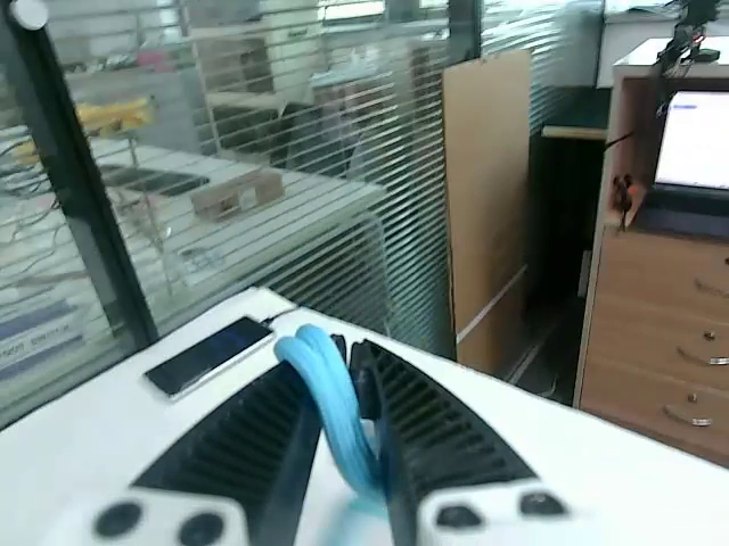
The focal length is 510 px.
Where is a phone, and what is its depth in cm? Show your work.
Pixel: (212, 355)
Edges: (157, 388), (264, 326)
Apparent span = √((264 - 157)² + (388 - 326)²) = 124 px
Actual span ≈ 14.9 cm
Distance from the camera = focal length · actual span / apparent span = 510 · 14.9 / 124 = 61.3 cm
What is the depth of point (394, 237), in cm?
110.6
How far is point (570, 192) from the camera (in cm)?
168.0
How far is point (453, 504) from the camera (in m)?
0.08
